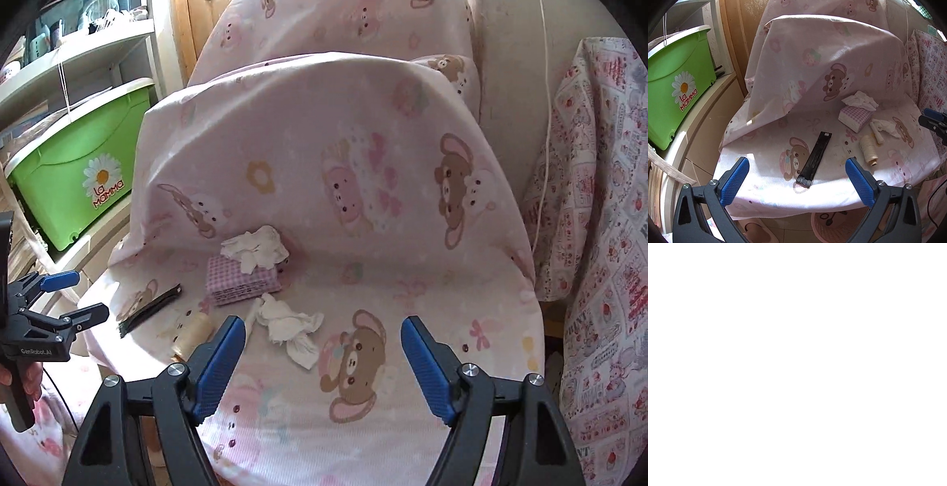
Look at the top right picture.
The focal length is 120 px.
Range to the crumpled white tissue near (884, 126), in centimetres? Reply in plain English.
Its depth is about 18.8 cm.

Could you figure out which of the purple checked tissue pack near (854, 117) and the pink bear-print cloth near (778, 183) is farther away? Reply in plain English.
The purple checked tissue pack is more distant.

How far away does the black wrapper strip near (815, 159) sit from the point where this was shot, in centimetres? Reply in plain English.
Approximately 17.3 cm.

